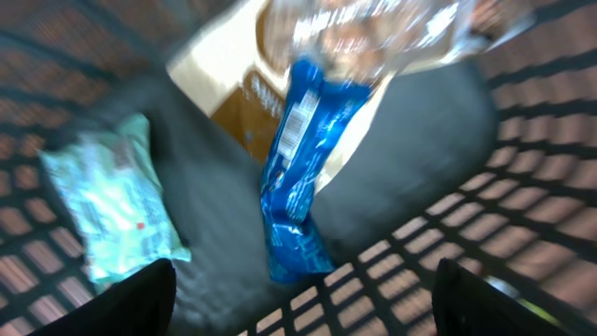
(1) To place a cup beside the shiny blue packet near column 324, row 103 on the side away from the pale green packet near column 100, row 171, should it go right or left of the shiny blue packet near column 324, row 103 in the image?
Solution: right
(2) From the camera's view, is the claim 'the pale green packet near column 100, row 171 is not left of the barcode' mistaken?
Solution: yes
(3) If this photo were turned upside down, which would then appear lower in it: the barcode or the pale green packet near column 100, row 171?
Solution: the barcode
